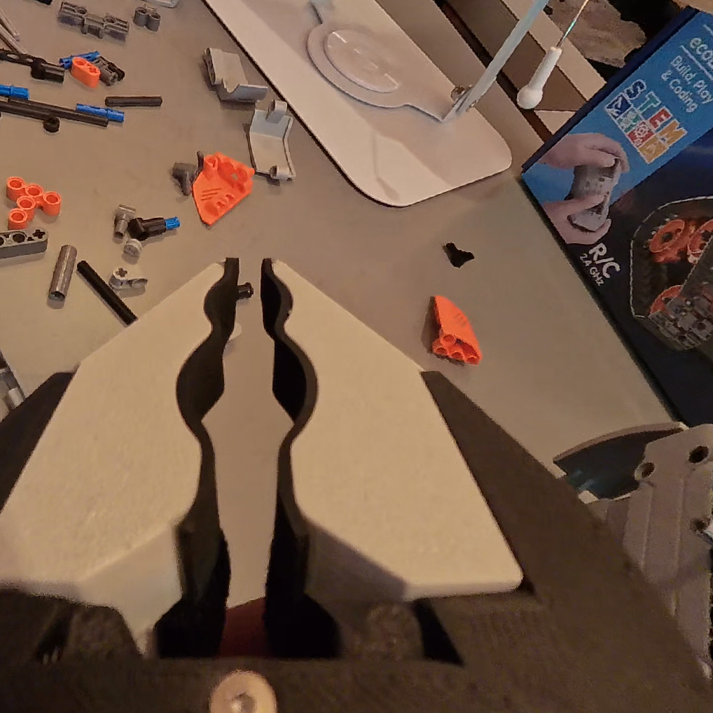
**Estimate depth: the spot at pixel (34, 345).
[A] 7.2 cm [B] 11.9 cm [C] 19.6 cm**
[C] 19.6 cm

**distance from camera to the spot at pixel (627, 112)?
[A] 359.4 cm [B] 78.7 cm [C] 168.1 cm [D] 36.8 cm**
[D] 36.8 cm

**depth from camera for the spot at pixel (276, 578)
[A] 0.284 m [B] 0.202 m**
[B] 0.202 m

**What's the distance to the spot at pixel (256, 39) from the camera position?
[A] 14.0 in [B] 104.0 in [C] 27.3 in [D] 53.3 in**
[A] 14.0 in

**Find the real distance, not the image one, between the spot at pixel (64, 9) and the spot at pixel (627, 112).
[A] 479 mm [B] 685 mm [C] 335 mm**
[C] 335 mm

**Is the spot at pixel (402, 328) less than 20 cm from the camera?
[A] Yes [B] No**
[B] No

